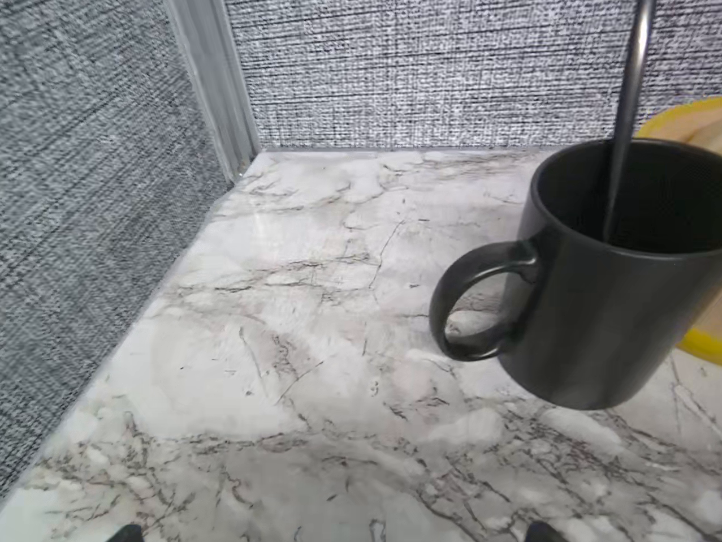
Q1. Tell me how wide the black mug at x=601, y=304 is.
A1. 8.0 cm or so.

